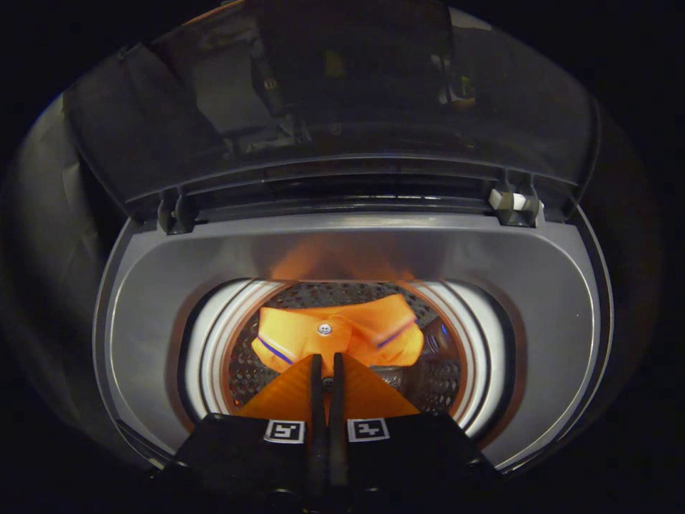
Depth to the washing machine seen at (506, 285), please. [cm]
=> about 13.7cm
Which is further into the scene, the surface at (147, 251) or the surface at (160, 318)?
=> the surface at (160, 318)
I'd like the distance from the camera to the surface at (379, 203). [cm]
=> about 12.7cm
